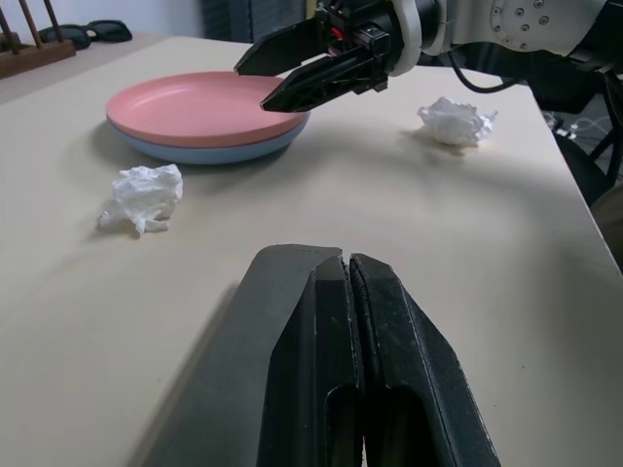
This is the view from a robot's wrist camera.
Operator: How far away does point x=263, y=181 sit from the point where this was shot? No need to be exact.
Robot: About 31 cm.
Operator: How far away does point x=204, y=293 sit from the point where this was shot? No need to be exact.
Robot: About 22 cm.
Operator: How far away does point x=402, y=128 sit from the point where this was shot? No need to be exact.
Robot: About 41 cm.
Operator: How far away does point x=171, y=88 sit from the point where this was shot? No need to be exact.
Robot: About 42 cm.
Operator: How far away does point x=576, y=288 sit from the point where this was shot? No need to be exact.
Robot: About 24 cm.
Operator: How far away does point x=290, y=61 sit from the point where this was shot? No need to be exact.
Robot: About 28 cm.
